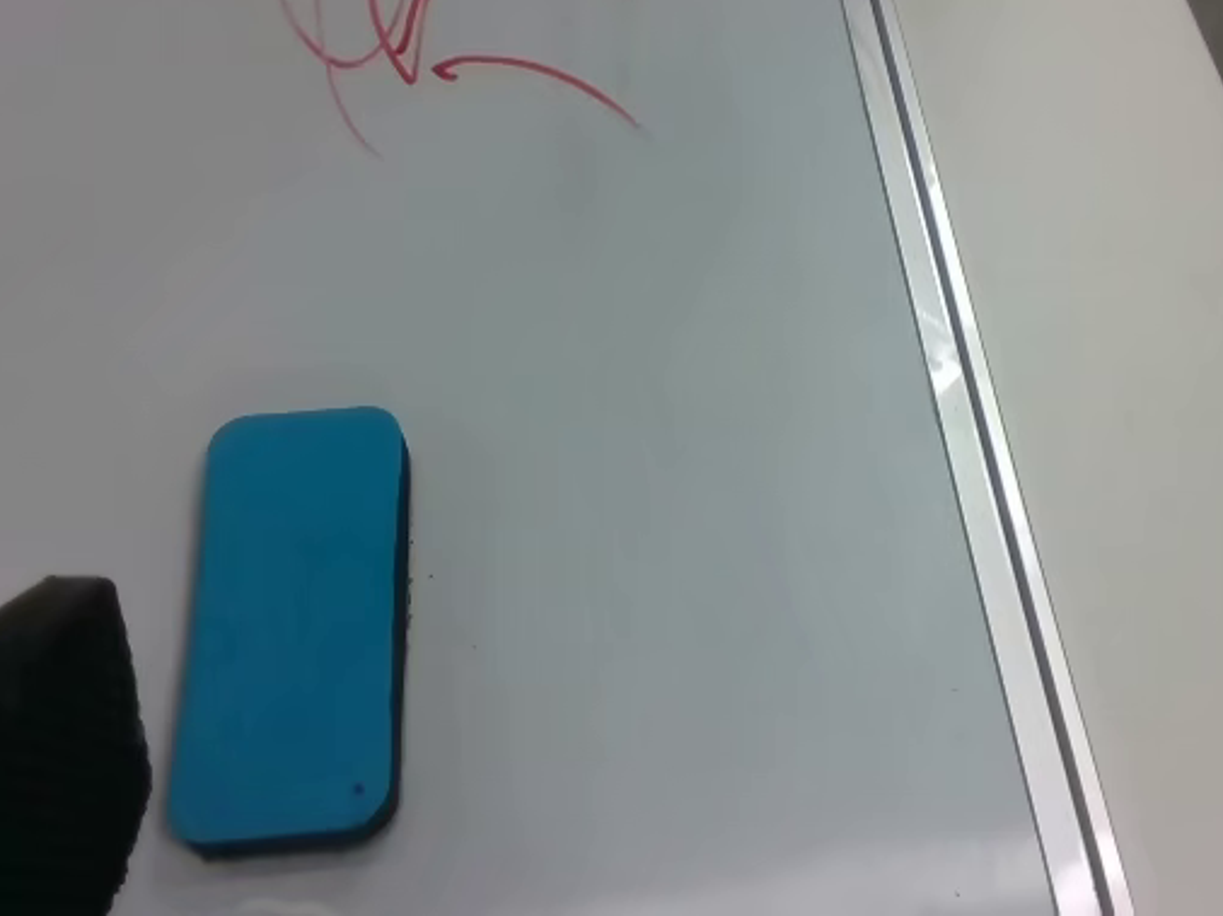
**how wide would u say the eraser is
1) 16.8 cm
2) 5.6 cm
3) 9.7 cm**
2) 5.6 cm

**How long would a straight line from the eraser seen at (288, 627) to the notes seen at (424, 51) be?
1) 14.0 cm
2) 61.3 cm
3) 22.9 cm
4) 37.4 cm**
3) 22.9 cm

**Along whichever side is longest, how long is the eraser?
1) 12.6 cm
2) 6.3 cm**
1) 12.6 cm

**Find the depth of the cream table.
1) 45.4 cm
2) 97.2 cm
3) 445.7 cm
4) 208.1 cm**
1) 45.4 cm

